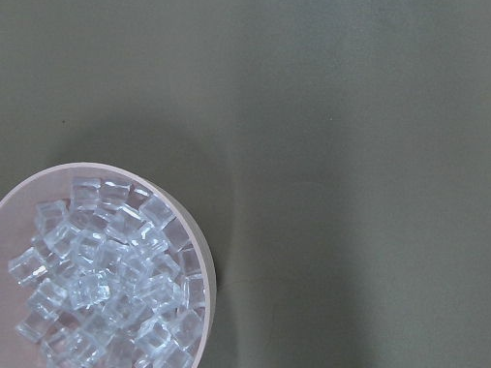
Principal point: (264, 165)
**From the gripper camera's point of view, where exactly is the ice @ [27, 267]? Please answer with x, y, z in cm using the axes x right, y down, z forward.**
(-20.1, 8.7, 38.0)

